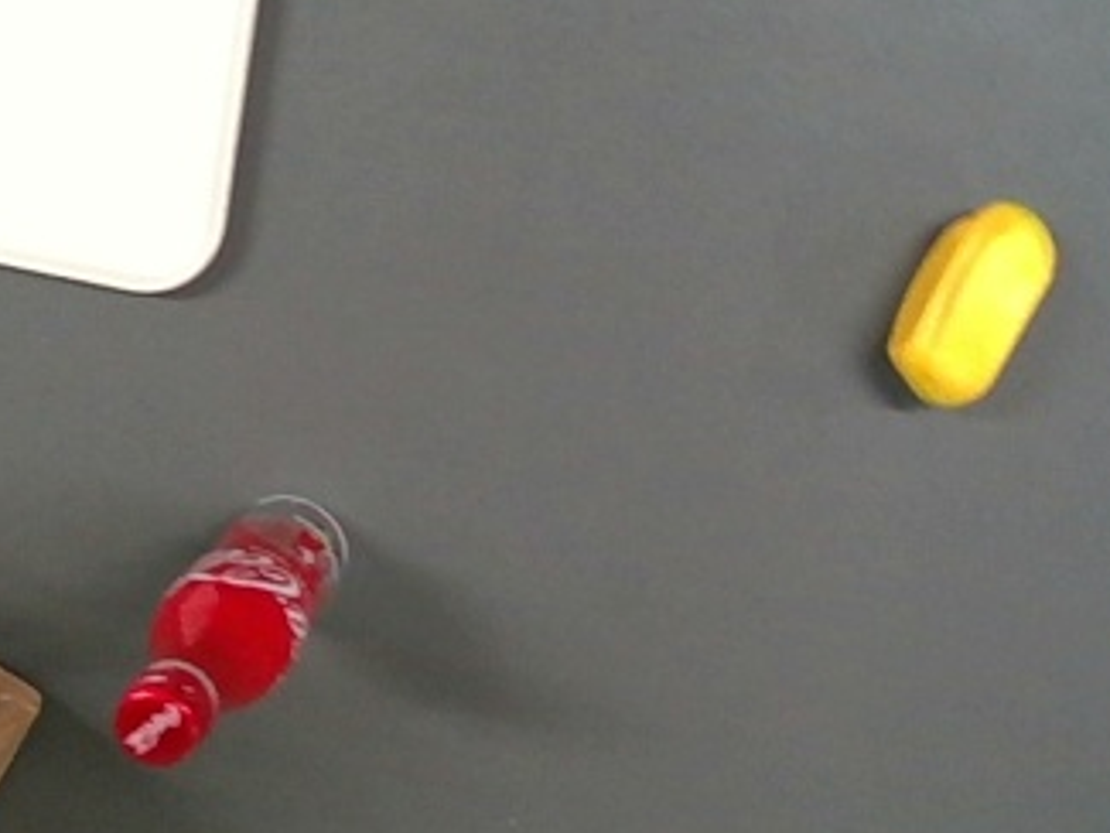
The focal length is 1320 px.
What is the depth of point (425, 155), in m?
0.539
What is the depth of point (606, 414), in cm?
56.3
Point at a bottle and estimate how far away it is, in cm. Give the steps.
Position in the image: (227, 633)
Edge pixels: (175, 584), (277, 680)
Apparent size = √((277 − 175)² + (680 − 584)²) = 140 px
Physical size ≈ 5.0 cm
Distance from the camera = focal length × physical size / apparent size = 1320 × 5.0 / 140 = 47.1 cm
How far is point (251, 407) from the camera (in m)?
0.568
